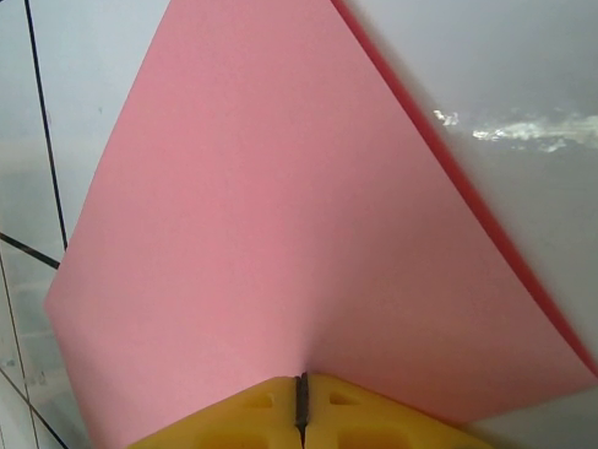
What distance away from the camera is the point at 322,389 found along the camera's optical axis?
8.2cm

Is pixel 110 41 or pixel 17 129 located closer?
pixel 110 41

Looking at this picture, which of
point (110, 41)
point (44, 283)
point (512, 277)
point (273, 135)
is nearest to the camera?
point (512, 277)

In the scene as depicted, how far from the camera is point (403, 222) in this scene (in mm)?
72

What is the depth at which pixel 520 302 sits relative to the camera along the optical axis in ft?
0.203

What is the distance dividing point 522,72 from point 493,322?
1.26 inches

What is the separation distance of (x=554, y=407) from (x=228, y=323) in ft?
0.226

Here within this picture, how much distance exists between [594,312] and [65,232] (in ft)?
0.545

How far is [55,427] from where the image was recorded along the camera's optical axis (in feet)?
0.785

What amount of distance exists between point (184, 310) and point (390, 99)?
3.13 inches

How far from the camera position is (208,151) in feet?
0.334

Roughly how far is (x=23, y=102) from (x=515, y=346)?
18.3cm

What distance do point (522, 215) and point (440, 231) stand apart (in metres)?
0.012

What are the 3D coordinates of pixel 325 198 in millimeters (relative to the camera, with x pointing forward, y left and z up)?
(82, -4, 4)

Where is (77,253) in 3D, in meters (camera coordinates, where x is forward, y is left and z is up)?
(0.169, 0.078, -0.010)

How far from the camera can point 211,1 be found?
0.092m

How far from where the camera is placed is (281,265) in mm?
93

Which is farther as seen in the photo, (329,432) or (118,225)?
(118,225)

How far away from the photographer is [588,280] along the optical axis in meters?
0.056

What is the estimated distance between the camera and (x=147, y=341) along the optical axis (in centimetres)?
14.3

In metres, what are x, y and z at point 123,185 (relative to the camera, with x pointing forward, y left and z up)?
(0.133, 0.049, 0.011)

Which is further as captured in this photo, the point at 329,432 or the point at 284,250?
the point at 284,250

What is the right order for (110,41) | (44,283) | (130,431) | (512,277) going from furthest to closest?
(44,283), (130,431), (110,41), (512,277)
